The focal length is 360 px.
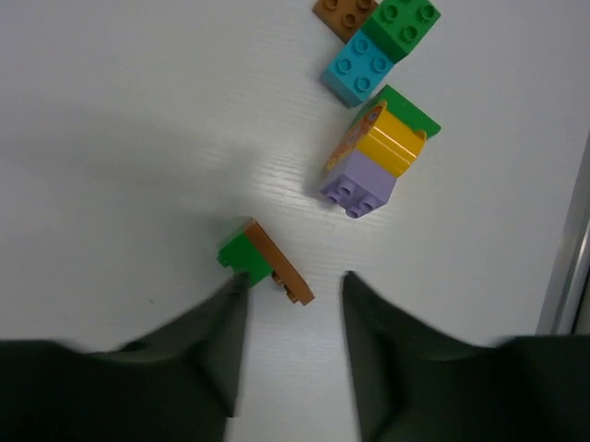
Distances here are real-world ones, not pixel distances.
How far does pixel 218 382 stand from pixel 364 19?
0.233 metres

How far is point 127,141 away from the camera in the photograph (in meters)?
0.228

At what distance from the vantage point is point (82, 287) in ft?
0.770

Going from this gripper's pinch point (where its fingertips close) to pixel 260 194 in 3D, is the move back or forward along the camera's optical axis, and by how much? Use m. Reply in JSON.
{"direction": "forward", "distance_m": 0.099}

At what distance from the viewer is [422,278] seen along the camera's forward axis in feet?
0.914

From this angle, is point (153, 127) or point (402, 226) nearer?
point (153, 127)

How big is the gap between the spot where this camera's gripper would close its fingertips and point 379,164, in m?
0.090

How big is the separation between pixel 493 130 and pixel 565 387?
284 mm

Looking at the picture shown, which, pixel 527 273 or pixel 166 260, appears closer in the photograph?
pixel 166 260

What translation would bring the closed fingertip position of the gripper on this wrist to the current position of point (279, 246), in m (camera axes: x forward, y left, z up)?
(0.106, 0.012, 0.007)

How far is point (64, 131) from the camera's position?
221 mm

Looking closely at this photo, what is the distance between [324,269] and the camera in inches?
10.35

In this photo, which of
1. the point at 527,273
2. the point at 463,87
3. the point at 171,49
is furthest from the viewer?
the point at 527,273

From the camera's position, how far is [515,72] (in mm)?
270

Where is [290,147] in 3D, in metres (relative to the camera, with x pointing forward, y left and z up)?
(0.247, 0.006, 0.051)

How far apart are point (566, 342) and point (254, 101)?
0.231 meters

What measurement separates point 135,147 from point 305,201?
11.6 centimetres

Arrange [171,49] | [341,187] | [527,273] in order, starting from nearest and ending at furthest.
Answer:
[341,187] < [171,49] < [527,273]

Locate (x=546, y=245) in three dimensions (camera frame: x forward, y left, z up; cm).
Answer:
(29.6, -20.3, -1.8)

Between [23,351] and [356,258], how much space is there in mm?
243

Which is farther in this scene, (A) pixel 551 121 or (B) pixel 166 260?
(A) pixel 551 121

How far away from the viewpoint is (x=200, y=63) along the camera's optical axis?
0.230 m

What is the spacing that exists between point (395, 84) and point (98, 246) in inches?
9.00

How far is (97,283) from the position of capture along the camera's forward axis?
0.236 metres

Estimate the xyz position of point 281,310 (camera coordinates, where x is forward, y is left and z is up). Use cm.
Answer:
(26.1, 1.3, -6.3)

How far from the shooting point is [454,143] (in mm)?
268

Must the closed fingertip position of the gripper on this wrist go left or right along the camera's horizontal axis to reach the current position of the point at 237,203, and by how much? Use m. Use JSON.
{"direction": "left", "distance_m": 0.040}
